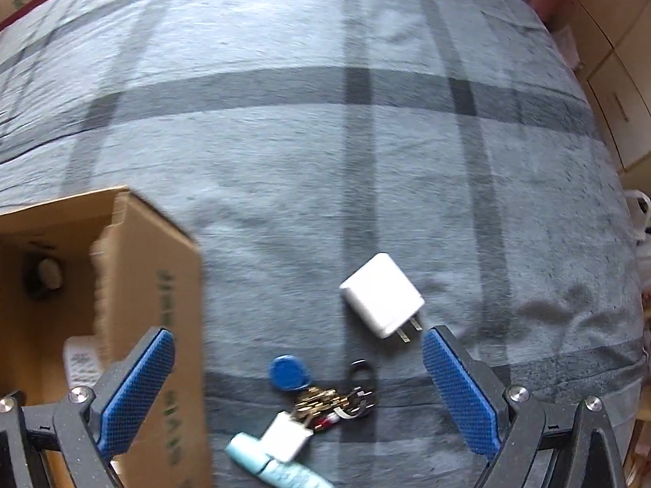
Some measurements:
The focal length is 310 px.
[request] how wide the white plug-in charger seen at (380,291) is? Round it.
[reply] 0.04 m.
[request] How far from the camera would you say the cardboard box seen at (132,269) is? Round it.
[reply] 0.14 m.
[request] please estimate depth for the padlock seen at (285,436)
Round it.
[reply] 0.19 m.
